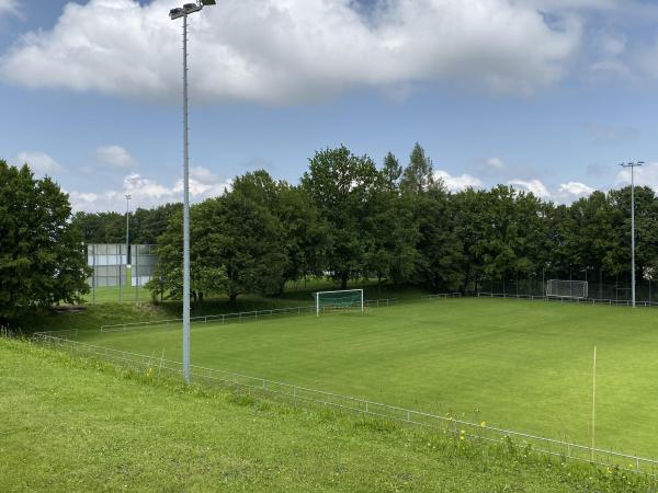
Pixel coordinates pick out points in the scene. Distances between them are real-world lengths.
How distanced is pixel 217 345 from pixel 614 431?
26.4 m

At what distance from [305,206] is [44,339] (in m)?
35.3

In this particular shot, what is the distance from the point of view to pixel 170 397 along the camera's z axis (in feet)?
54.9

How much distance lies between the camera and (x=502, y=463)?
11.6m

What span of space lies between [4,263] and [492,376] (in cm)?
3391

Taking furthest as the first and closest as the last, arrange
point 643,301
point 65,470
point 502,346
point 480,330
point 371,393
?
point 643,301
point 480,330
point 502,346
point 371,393
point 65,470

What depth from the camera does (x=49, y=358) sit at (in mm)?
22547

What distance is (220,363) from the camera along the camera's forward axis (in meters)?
34.0

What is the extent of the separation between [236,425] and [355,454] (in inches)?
133

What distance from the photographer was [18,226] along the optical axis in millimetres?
43281

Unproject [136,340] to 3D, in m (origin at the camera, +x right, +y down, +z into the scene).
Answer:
(-14.33, 6.98, 42.47)

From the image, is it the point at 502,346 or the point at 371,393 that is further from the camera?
the point at 502,346

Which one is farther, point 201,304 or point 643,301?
point 643,301

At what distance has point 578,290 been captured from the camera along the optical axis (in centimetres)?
7831

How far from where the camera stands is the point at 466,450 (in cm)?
1227

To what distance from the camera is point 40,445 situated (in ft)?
37.2

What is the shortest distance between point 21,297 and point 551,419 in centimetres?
3653

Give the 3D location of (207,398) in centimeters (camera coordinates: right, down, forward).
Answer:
(-366, 459, 1725)

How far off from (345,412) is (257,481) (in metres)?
12.0

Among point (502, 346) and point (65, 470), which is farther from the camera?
point (502, 346)

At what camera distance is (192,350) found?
127ft

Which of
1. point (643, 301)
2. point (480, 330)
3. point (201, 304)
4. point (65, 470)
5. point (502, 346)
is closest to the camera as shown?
point (65, 470)

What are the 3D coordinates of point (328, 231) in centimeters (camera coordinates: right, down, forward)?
(-7, -182, 7000)
